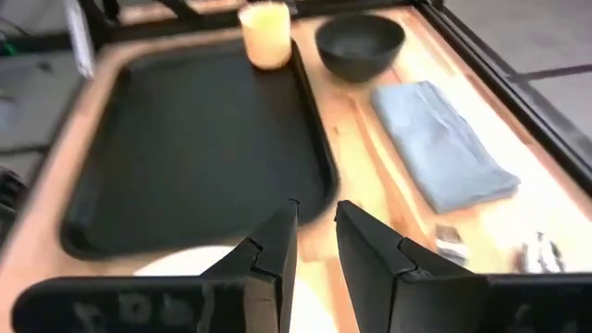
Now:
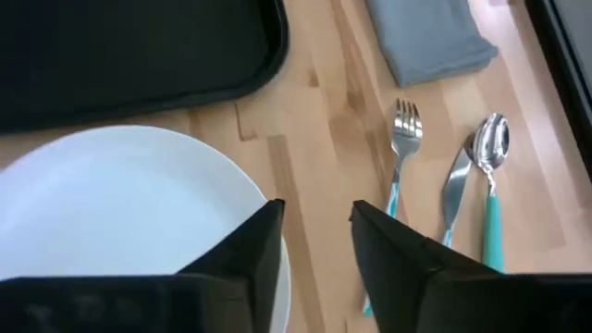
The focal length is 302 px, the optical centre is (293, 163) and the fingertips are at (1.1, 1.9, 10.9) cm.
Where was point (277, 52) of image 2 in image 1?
[330, 189]
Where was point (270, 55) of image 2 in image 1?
[326, 191]
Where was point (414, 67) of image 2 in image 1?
[447, 196]
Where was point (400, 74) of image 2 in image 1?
[436, 202]
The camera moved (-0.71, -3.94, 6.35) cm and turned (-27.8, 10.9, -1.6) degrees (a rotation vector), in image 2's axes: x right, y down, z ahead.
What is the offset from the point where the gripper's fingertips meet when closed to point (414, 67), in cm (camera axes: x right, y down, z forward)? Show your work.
Match in image 1: (447, 196)
Lens distortion: small
With the camera's turn undone = (447, 196) rotated by (27.8, -10.9, 1.6) degrees = (388, 50)
Shift in x = 388 − 414 = -26 px
Pixels from centre = 388 − 293 = 95 px
Depth = (focal length × move right − pixels from centre × move ahead) / shift = (302 × (-0.71) − 95 × 6.35) / (-26) = (-214.42 − 603.25) / (-26) = -817.67 / (-26) = 31.4 cm
Right of the camera = (x − centre x) × depth / focal length = (414 − 293) × 31.4 / 302 = 12.6 cm
Down from the camera = (y − centre y) × depth / focal length = (67 − 163) × 31.4 / 302 = -10.0 cm
Offset = (right, down, depth) − fingertips = (12.6, -10.0, 31.4) − (1.1, 1.9, 10.9) = (11.5, -11.9, 20.5) cm
If I closed now, would that point be between the fingertips? no
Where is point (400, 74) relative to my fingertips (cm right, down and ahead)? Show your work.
Match in image 1: (436, 202)
Lens distortion: small
With the camera's turn undone = (436, 202) rotated by (27.8, -10.9, 1.6) degrees = (376, 56)
Shift in x = 376 − 400 = -24 px
Pixels from centre = 376 − 293 = 83 px
Depth = (focal length × move right − pixels from centre × move ahead) / shift = (302 × (-0.71) − 83 × 6.35) / (-24) = (-214.42 − 527.05) / (-24) = -741.47 / (-24) = 30.9 cm
Right of the camera = (x − centre x) × depth / focal length = (400 − 293) × 30.9 / 302 = 10.9 cm
Down from the camera = (y − centre y) × depth / focal length = (74 − 163) × 30.9 / 302 = -9.1 cm
Offset = (right, down, depth) − fingertips = (10.9, -9.1, 30.9) − (1.1, 1.9, 10.9) = (9.8, -11.0, 20.0) cm
If I closed now, would that point be between the fingertips? no
